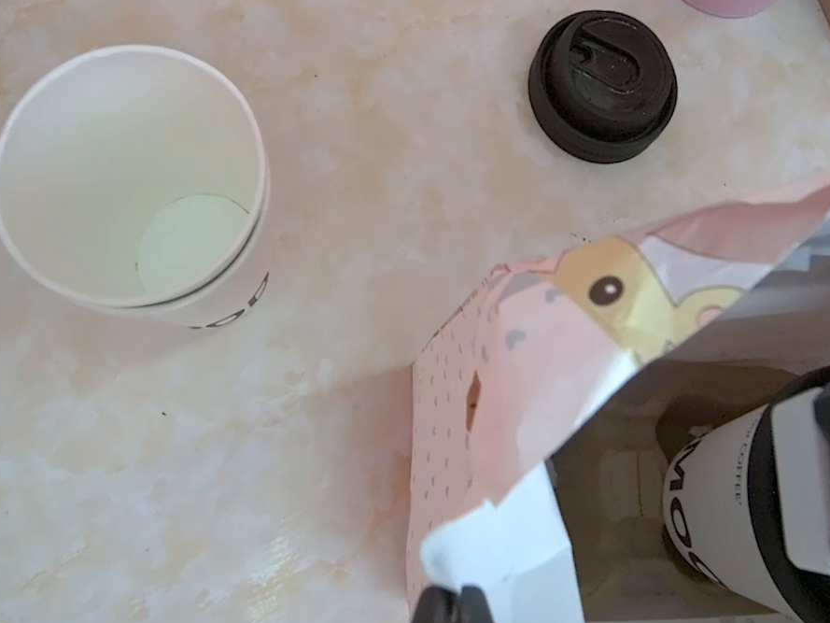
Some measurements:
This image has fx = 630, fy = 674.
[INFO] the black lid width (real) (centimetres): 9
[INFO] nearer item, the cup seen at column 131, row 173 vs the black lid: cup
